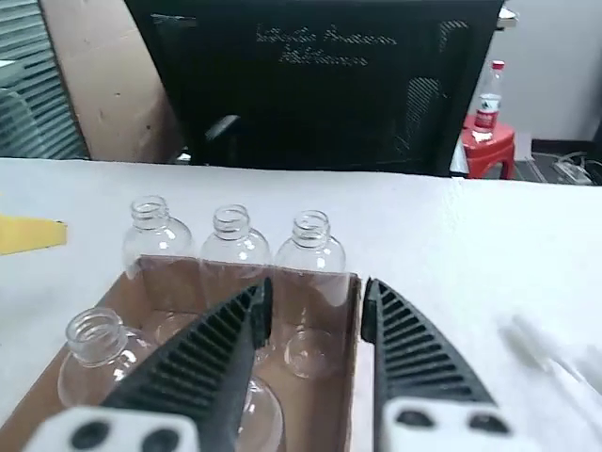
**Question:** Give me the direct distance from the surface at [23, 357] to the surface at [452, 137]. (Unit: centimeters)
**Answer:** It's about 55.4 centimeters.

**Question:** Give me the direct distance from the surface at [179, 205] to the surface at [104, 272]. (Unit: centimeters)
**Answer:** It's about 13.0 centimeters.

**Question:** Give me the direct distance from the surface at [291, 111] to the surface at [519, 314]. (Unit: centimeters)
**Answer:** It's about 40.3 centimeters.

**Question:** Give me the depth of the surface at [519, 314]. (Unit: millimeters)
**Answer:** The camera is 347 millimeters from the surface at [519, 314].

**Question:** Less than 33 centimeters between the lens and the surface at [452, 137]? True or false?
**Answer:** false

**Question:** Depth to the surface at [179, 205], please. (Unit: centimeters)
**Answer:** Estimated at 50.9 centimeters.

